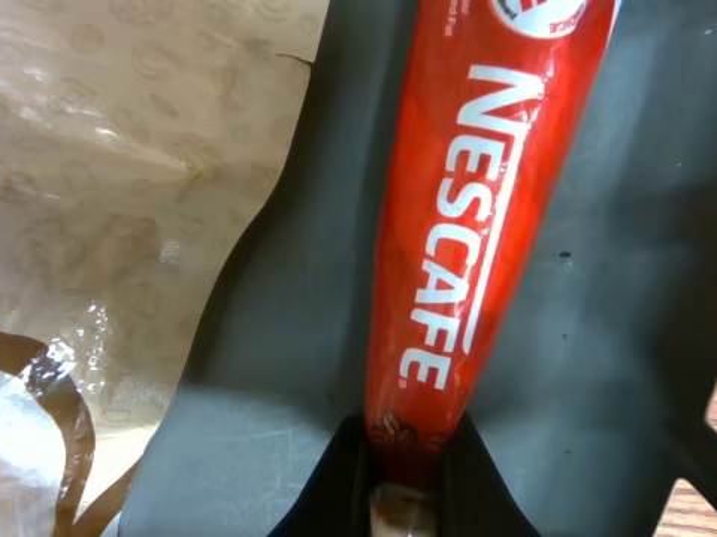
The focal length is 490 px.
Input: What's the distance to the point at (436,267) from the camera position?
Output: 7.1 cm
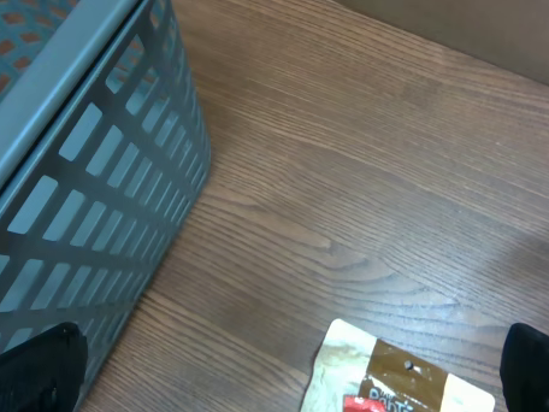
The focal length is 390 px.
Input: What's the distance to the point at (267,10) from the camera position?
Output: 46.6 cm
